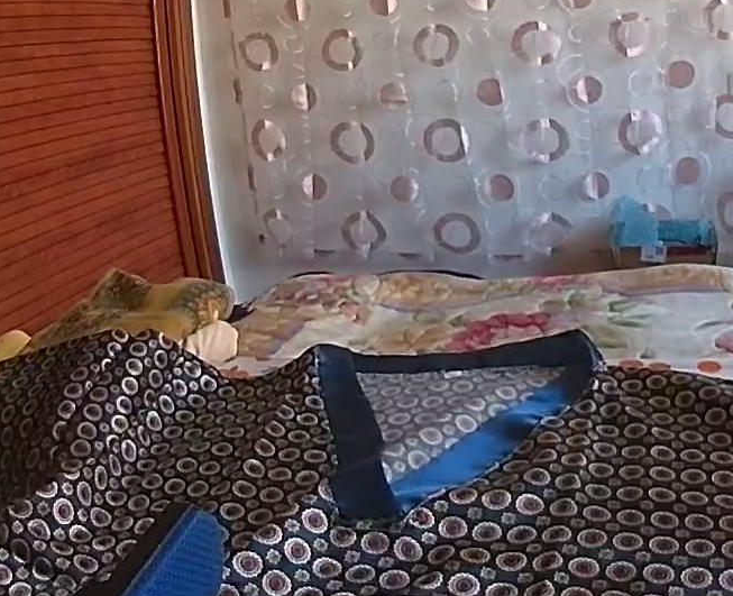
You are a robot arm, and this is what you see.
Q1. How much distance lies between the spot at (436, 2) and the cream bedspread at (631, 321), point to point, in m?
A1. 1.42

Q2. How much distance lies between the spot at (348, 100) and the spot at (411, 90), point to point, in m?
A2. 0.23

Q3. How much distance lies between the spot at (605, 400) and the spot at (245, 190), point to point, in m?
A3. 2.36

Q4. How much distance lies between the spot at (650, 425) and the spot at (644, 5), point to point, in m?
A4. 2.04

Q5. What distance separates the cream bedspread at (631, 321) from the camera, in m?
A5. 1.32

